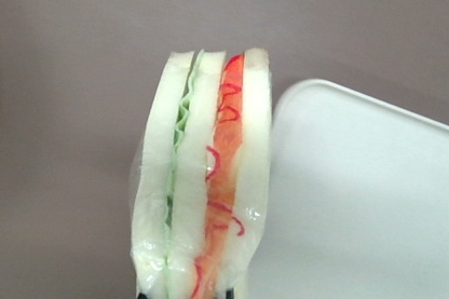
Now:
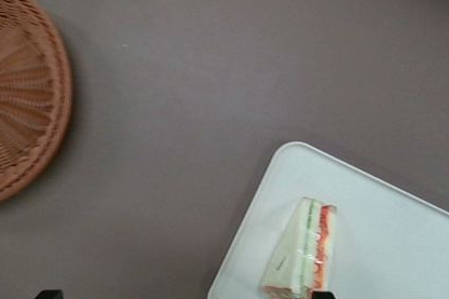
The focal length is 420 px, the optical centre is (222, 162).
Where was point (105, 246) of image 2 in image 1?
[50, 257]
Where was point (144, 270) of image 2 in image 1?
[108, 284]
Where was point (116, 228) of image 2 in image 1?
[60, 231]
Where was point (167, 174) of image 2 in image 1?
[122, 148]
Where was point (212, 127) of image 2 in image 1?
hidden
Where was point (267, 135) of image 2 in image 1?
hidden
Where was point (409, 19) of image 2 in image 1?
out of view
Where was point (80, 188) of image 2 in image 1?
[1, 180]
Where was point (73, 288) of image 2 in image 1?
out of view
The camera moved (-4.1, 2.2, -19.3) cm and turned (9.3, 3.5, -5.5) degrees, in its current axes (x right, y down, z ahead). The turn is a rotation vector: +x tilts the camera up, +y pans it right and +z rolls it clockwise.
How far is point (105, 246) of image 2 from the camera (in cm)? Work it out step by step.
Same point in image 1: (50, 257)
Lens distortion: small
With the camera's turn undone = (50, 257) rotated by (-9.3, -3.5, 5.5) degrees = (-3, 316)
Parallax in x = -3 - 105 = -108 px
Pixels from centre = -3 - 222 = -225 px
Depth = (focal length * move right - pixels from centre * move ahead) / parallax = (420 * (-4.1) - (-225) * (-19.3)) / (-108) = (-1722 - 4342.5) / (-108) = -6064.5 / (-108) = 56.2 cm
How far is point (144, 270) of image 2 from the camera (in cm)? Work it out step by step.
Same point in image 1: (108, 284)
Lens distortion: small
With the camera's turn undone = (108, 284) rotated by (-9.3, -3.5, 5.5) degrees = (56, 352)
Parallax in x = 56 - 144 = -88 px
Pixels from centre = 56 - 222 = -166 px
Depth = (focal length * move right - pixels from centre * move ahead) / parallax = (420 * (-4.1) - (-166) * (-19.3)) / (-88) = (-1722 - 3203.8) / (-88) = -4925.8 / (-88) = 56.0 cm
